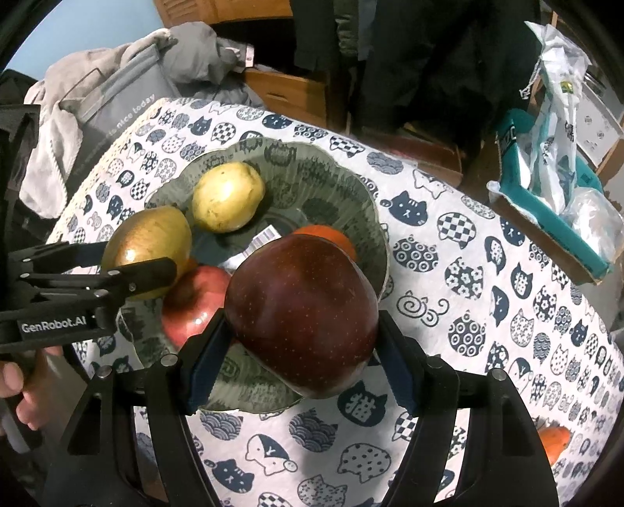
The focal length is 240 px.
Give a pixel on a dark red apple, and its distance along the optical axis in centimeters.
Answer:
(302, 313), 8.6 centimeters

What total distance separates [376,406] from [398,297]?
0.09 meters

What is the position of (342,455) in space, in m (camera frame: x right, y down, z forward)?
(0.032, 0.159, 0.137)

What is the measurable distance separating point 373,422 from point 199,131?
408mm

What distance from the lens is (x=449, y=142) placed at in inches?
20.99

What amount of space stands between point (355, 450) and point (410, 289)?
0.14 meters

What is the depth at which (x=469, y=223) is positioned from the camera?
190 mm

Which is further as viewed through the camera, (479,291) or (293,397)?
(479,291)

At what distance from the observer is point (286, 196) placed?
25.0 centimetres

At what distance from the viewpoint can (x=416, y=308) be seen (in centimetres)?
17.8

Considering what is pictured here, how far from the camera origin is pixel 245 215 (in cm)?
21.4

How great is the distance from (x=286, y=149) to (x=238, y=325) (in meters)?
0.21

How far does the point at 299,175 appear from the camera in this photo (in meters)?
0.25

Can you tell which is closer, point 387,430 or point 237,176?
point 387,430

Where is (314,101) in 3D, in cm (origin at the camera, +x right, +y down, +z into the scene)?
(3.8, -45.0, 61.7)

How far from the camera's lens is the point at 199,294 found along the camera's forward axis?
0.531 feet

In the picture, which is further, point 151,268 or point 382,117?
point 382,117

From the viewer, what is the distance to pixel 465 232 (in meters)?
0.19

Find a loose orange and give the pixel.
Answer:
(554,443)
